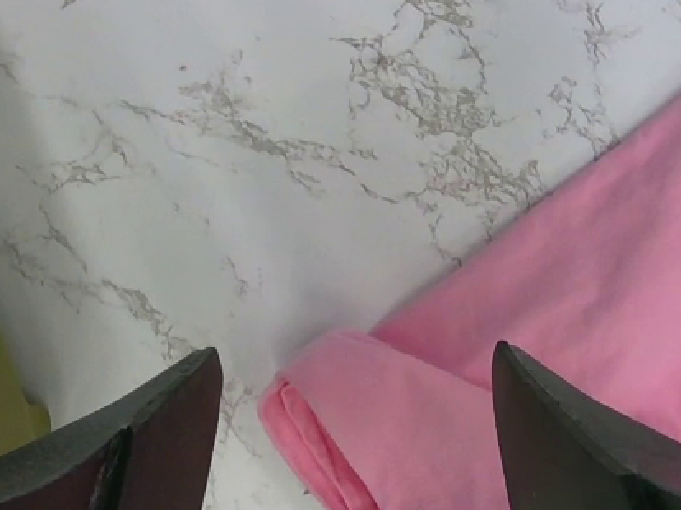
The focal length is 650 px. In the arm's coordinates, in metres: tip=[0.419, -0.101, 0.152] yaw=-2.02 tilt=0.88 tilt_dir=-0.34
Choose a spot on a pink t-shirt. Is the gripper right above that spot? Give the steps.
Pink t-shirt: at (680, 249)
Spot straight below the gripper: (394, 324)
Gap right in the picture ~ 0.115 m
Gap up in the picture ~ 0.031 m
Picture right, in the arm's axes = (cos(yaw), sin(yaw)) = (cos(-2.02), sin(-2.02)) = (-0.434, -0.901)
Picture up, in the arm's axes = (-sin(yaw), cos(yaw)) = (0.901, -0.434)
Move = gap right * picture right + gap up * picture up = 0.115 * (-0.434, -0.901) + 0.031 * (0.901, -0.434) = (-0.022, -0.117) m
Target = tip + move = (0.419, -0.101) + (-0.022, -0.117) = (0.397, -0.218) m
Distance to move = sqrt((-0.022)**2 + (-0.117)**2) = 0.119 m
Lined up (within 0.02 m)? 0.119 >= 0.02, so no
